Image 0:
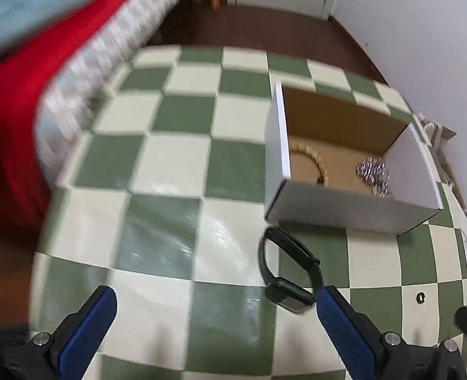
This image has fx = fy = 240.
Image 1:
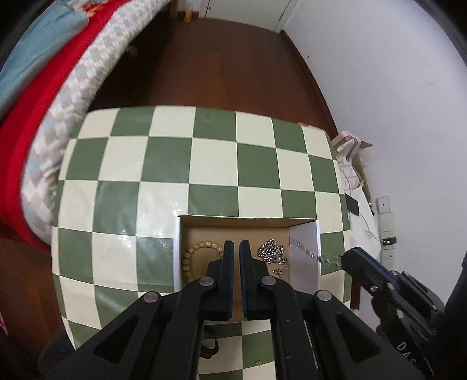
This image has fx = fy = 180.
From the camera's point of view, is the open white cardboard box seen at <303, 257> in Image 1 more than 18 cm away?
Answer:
Yes.
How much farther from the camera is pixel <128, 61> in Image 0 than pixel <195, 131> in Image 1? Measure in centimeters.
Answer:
7.1
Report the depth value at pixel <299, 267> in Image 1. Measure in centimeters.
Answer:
24.4
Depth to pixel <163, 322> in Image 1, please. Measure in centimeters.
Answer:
6.3
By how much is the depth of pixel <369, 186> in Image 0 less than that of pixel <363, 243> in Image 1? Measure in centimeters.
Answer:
31.0
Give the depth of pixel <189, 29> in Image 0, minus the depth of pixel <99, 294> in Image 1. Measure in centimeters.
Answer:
114.5
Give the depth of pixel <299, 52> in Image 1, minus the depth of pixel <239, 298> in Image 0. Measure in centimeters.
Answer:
98.9
